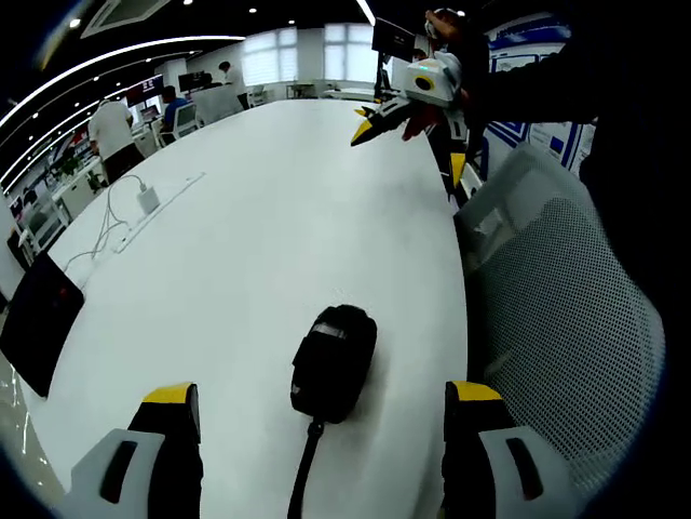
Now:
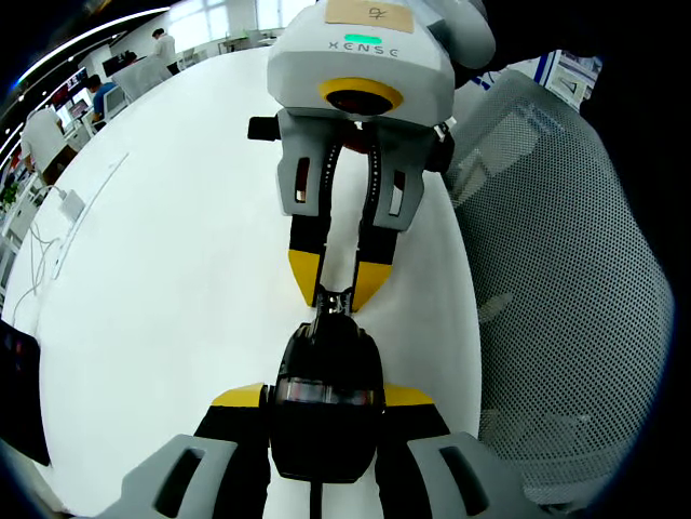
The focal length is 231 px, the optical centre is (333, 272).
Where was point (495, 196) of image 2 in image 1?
[506, 260]
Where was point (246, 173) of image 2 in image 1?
[312, 220]
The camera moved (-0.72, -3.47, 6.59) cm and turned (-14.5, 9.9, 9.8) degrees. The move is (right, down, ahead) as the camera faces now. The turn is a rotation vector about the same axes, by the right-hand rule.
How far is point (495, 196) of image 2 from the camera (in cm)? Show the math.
In image 1: (506, 260)
Lens distortion: too large to triangulate
Depth by eye ≈ 21.3 cm
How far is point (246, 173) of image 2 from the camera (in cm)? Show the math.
In image 1: (312, 220)
Lens distortion: too large to triangulate
Depth by eye ≈ 24.0 cm
